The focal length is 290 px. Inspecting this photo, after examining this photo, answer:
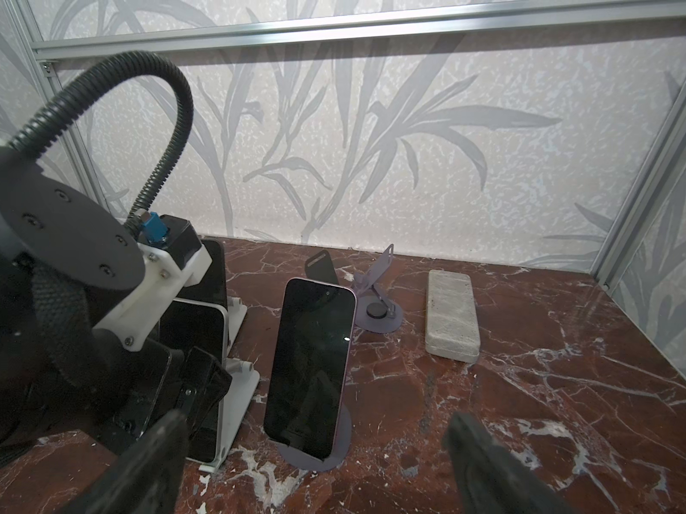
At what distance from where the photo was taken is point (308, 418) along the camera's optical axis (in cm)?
26.1

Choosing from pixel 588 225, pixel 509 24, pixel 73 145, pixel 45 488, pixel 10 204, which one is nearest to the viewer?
pixel 10 204

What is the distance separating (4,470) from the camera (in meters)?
0.262

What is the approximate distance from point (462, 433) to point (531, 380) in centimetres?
37.4

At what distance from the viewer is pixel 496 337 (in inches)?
17.66

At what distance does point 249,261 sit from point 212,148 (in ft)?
0.876

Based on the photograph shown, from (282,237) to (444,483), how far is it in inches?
22.02

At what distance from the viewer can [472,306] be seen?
1.483ft

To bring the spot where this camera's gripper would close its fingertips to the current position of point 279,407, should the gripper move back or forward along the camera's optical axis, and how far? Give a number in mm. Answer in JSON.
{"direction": "forward", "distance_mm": 173}

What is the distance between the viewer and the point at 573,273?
59.4 cm

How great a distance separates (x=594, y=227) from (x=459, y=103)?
338 millimetres

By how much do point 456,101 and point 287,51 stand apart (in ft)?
1.054

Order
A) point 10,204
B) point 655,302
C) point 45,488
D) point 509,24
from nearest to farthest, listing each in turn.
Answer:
point 10,204, point 45,488, point 509,24, point 655,302

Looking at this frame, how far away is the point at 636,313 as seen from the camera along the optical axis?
1.833 feet

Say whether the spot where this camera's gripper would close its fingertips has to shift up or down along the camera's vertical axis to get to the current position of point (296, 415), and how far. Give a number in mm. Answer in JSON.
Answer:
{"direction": "down", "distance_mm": 86}

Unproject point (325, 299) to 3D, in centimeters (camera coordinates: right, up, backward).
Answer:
(-1.8, -3.7, -26.6)

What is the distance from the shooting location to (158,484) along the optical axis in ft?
0.242

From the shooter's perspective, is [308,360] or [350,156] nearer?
[308,360]

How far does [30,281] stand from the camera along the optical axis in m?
0.086

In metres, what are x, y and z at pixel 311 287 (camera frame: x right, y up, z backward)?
(-0.031, -0.027, -0.270)

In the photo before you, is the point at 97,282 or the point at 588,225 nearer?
the point at 97,282

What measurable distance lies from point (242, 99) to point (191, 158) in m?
0.193

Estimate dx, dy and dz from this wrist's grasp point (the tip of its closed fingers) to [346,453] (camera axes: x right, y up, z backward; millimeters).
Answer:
(11, -141, -207)

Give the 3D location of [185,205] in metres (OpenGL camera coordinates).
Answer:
(-0.419, 0.125, -0.723)

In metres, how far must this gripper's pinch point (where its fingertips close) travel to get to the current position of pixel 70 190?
0.141

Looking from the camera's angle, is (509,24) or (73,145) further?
(73,145)

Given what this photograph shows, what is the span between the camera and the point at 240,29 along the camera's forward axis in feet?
1.636
